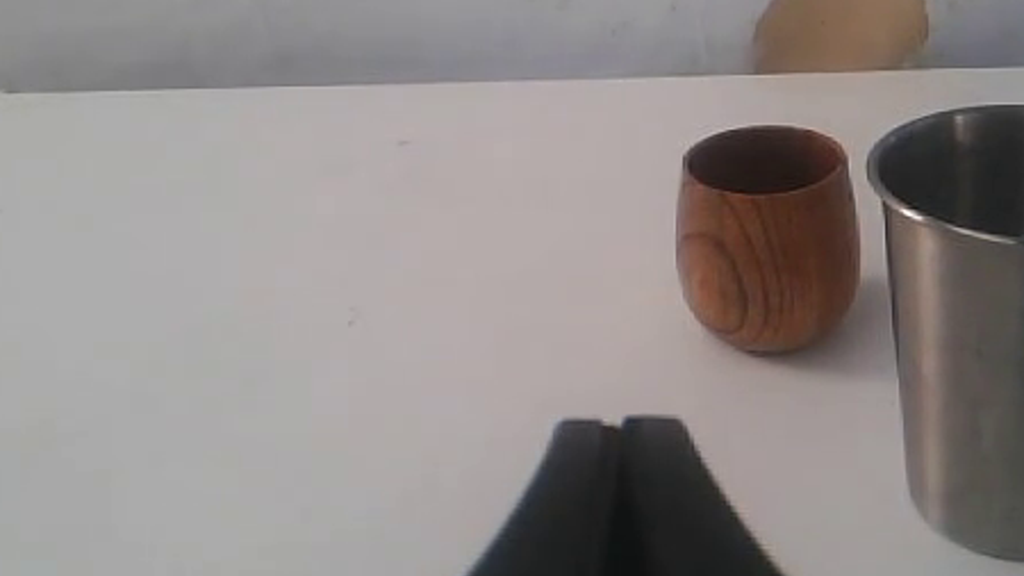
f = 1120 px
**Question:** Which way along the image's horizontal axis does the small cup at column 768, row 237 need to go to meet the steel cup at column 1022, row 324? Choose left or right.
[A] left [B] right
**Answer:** [B]

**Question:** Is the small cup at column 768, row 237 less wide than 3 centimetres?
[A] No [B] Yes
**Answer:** [A]

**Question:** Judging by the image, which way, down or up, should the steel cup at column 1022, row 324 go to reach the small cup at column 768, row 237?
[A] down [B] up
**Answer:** [B]

